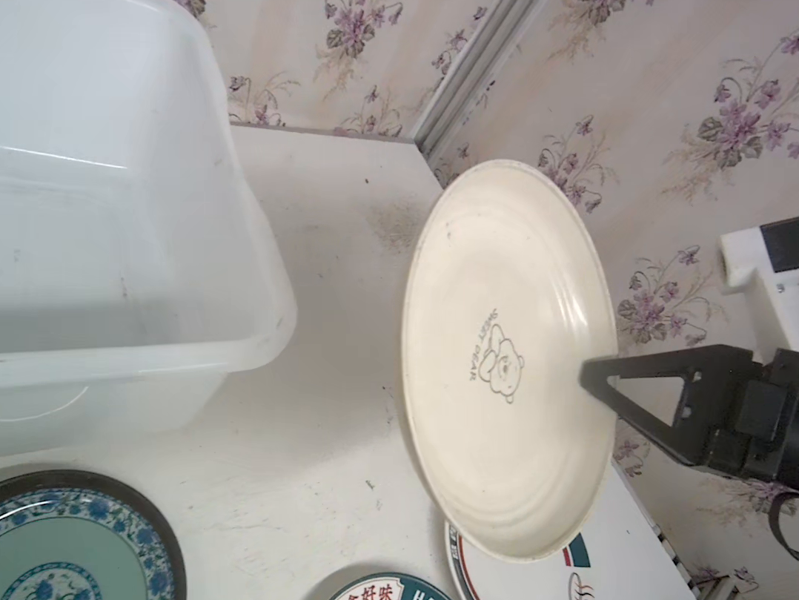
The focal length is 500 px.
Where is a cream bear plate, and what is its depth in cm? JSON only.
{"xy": [505, 296], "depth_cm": 29.1}
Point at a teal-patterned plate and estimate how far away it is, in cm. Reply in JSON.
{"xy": [51, 558], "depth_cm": 30.6}
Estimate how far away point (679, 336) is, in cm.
63.8
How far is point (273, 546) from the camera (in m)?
0.379
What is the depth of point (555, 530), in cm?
29.0
